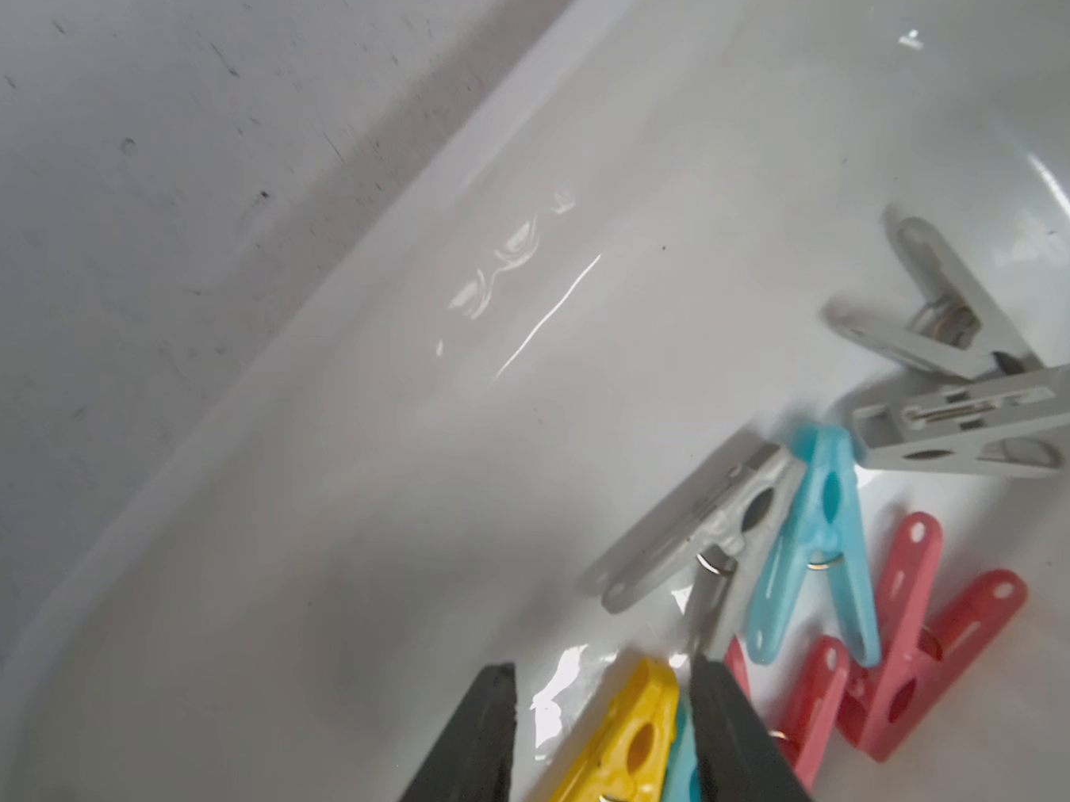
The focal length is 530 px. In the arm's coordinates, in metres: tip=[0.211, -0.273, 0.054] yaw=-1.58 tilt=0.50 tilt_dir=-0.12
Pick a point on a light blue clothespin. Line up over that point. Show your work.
Light blue clothespin: pixel (819, 543)
Going straight down, the gripper lands at: (554, 579)
Offset right in the image ~ 0.065 m
Offset up in the image ~ 0.010 m
Image right, in the arm's axes = (cos(yaw), sin(yaw)) = (cos(-1.58), sin(-1.58)) = (-0.009, -1.000)
Image up, in the arm's axes = (-sin(yaw), cos(yaw)) = (1.000, -0.009)
Move = offset right * image right + offset up * image up = 0.065 * (-0.009, -1.000) + 0.010 * (1.000, -0.009) = (0.009, -0.065) m
New position = tip + move = (0.211, -0.273) + (0.009, -0.065) = (0.220, -0.338) m
Distance to move = sqrt(0.009**2 + (-0.065)**2) = 0.066 m
Lined up to begin with (within 0.02 m)? 0.066 >= 0.02, so no
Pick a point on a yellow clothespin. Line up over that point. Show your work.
Yellow clothespin: pixel (619, 767)
Going straight down, the gripper lands at: (554, 579)
Offset right in the image ~ 0.015 m
Offset up in the image ~ -0.041 m
Image right, in the arm's axes = (cos(yaw), sin(yaw)) = (cos(-1.58), sin(-1.58)) = (-0.009, -1.000)
Image up, in the arm's axes = (-sin(yaw), cos(yaw)) = (1.000, -0.009)
Move = offset right * image right + offset up * image up = 0.015 * (-0.009, -1.000) + (-0.041) * (1.000, -0.009) = (-0.041, -0.015) m
New position = tip + move = (0.211, -0.273) + (-0.041, -0.015) = (0.170, -0.288) m
Distance to move = sqrt((-0.041)**2 + (-0.015)**2) = 0.044 m
Lined up to begin with (within 0.02 m)? 0.044 >= 0.02, so no
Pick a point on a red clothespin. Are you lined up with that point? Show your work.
Red clothespin: pixel (930, 651)
Going straight down, the gripper lands at: (554, 579)
Offset right in the image ~ 0.097 m
Offset up in the image ~ -0.018 m
Image right, in the arm's axes = (cos(yaw), sin(yaw)) = (cos(-1.58), sin(-1.58)) = (-0.009, -1.000)
Image up, in the arm's axes = (-sin(yaw), cos(yaw)) = (1.000, -0.009)
Move = offset right * image right + offset up * image up = 0.097 * (-0.009, -1.000) + (-0.018) * (1.000, -0.009) = (-0.019, -0.097) m
New position = tip + move = (0.211, -0.273) + (-0.019, -0.097) = (0.192, -0.370) m
Distance to move = sqrt((-0.019)**2 + (-0.097)**2) = 0.099 m
Lined up (within 0.02 m)? 0.099 >= 0.02, so no
